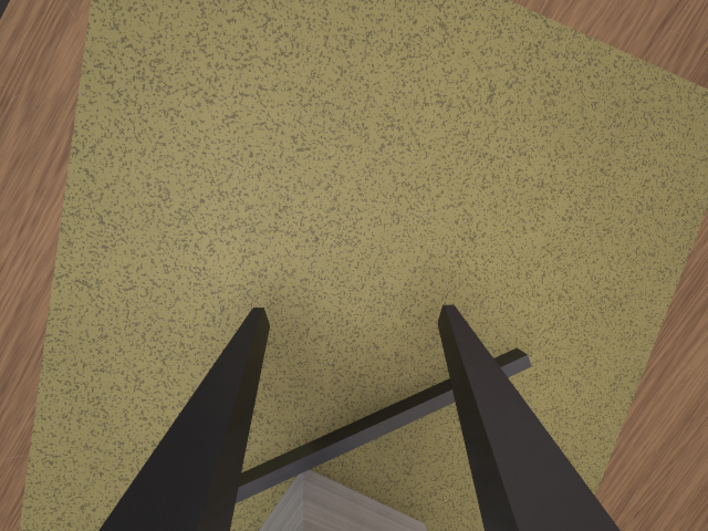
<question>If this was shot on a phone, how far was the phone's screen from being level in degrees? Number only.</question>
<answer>13</answer>
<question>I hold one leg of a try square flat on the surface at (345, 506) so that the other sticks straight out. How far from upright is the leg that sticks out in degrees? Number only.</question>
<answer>90</answer>
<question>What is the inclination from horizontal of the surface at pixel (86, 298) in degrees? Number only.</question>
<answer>0</answer>
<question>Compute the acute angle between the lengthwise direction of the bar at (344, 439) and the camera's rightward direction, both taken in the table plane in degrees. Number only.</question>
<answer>21</answer>
